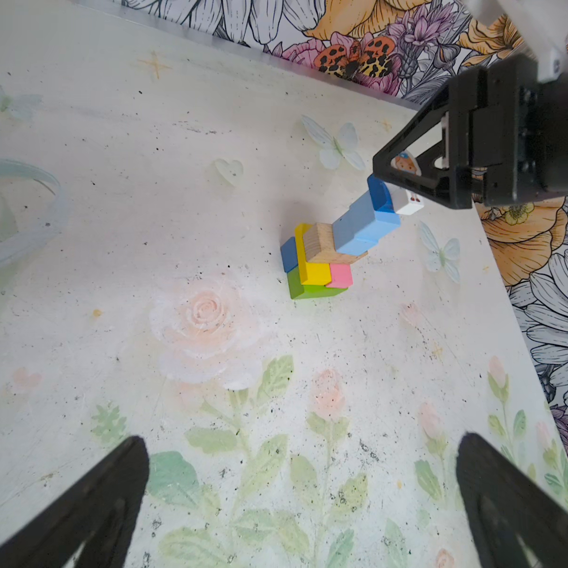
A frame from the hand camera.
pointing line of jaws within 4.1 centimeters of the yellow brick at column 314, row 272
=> no
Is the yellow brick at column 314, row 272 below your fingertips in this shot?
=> No.
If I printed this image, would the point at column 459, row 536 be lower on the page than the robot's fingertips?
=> Yes.
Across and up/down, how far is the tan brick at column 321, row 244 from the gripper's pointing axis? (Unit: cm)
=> The alignment correction needed for the tan brick at column 321, row 244 in the gripper's own frame is 1.9 centimeters to the right and 2.5 centimeters down.
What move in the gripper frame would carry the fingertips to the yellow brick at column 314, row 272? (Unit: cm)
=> Move the gripper 1.3 centimeters to the right, 5.8 centimeters down and 23.2 centimeters forward.
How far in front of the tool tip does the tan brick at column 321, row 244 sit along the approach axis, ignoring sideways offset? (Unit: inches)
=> 8.8 inches along the approach axis.
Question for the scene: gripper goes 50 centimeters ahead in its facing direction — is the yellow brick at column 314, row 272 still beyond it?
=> no
